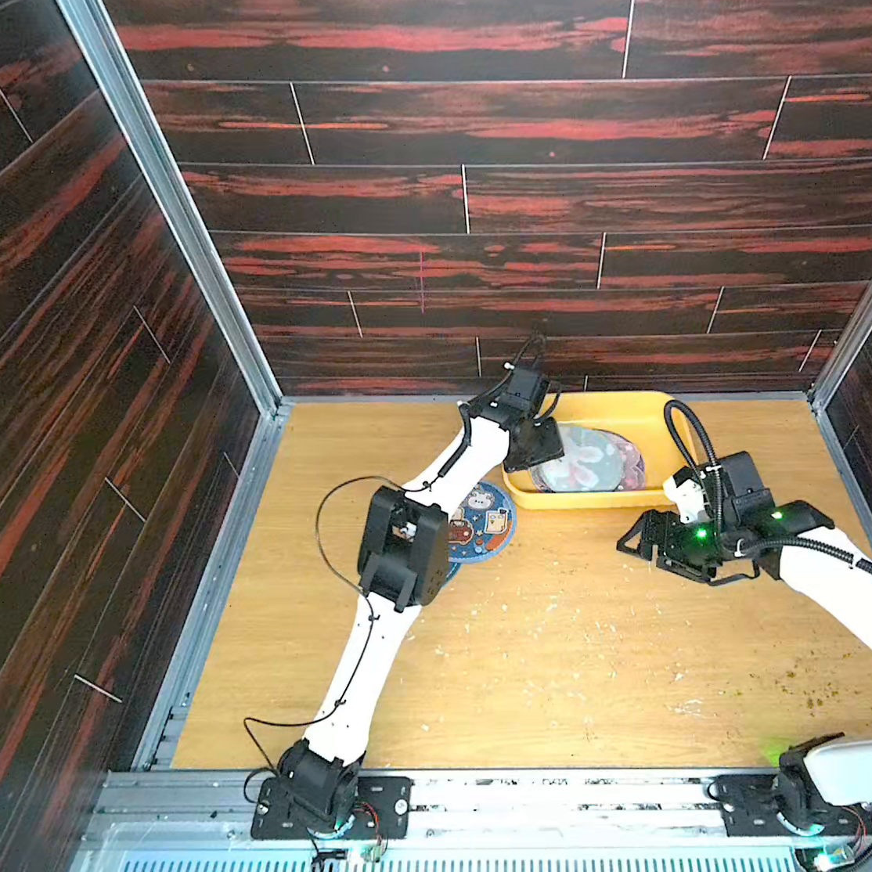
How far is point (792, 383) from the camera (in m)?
1.23
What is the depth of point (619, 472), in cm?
106.5
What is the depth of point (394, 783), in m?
0.76
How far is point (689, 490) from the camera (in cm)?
79.0
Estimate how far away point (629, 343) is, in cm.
112.5
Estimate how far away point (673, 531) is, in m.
0.75
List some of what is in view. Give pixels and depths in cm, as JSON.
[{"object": "aluminium front rail", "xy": [204, 821], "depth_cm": 73.9}]
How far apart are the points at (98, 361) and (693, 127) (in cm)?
87.7
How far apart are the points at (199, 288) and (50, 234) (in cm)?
32.6
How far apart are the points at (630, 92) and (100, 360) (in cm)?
79.9
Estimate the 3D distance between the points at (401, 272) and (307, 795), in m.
0.79
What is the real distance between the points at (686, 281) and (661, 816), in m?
0.83
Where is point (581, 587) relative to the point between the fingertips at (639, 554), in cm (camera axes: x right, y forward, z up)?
-7.2, 10.6, -7.3
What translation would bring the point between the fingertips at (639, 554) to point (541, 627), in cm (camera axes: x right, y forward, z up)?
-14.1, 6.2, -12.6
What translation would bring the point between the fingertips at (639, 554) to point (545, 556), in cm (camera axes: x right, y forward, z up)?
-13.0, 14.9, -2.9
